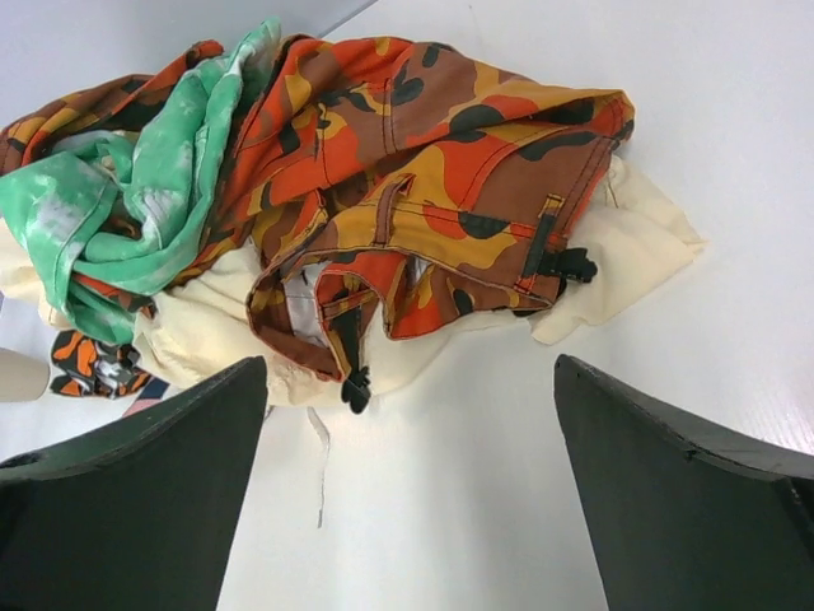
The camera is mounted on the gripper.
how much further forward from the gripper tips to the cloth at column 57, row 200
[1] 8.0 inches
[2] 4.1 inches
Answer: 1
is the cloth at column 57, row 200 on the gripper's right side
[1] No
[2] Yes
Answer: 1
